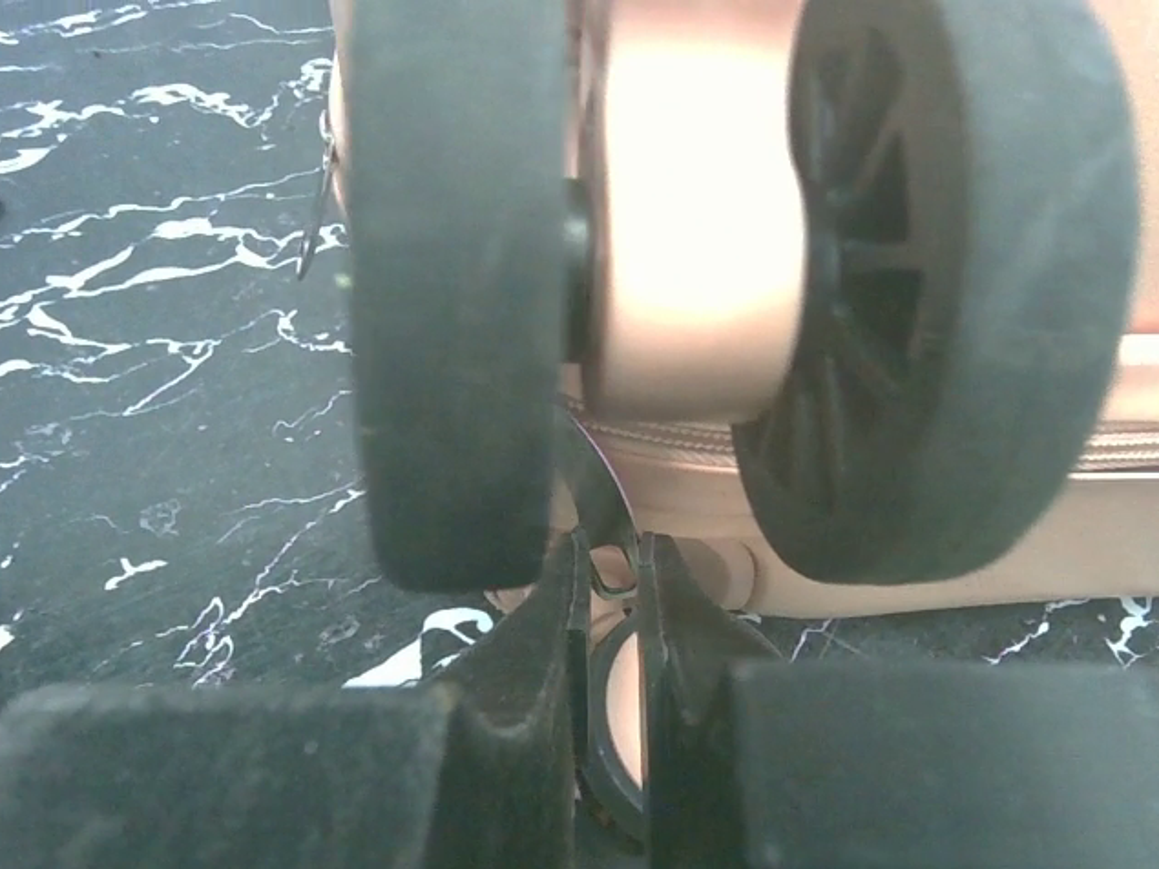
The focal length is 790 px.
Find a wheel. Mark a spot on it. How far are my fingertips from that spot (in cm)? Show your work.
Where the fingertips would meet: at (621, 548), depth ≈ 14.9 cm
Wheel: at (911, 446), depth ≈ 5.7 cm
Ahead = object depth - fingertip depth = 5.7 - 14.9 = -9.2 cm
Right of the fingertips ≈ 2.2 cm
Down from the fingertips ≈ -1.9 cm
Distance = √(ahead² + right² + down²) = √((-9.2)² + 2.2² + (-1.9)²) = 9.6 cm
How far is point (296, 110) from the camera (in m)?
0.383
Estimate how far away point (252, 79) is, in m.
0.395
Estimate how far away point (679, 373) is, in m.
0.063
